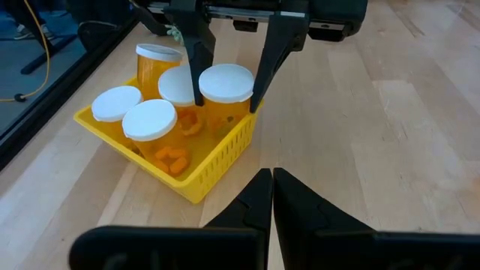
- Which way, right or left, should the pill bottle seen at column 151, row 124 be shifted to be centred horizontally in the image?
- right
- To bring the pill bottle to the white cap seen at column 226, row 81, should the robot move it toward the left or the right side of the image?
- right
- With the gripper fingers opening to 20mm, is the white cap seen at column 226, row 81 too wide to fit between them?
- yes
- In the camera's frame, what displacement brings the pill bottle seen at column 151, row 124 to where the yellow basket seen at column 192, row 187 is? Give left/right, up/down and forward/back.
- 37mm right / 48mm down / 15mm back
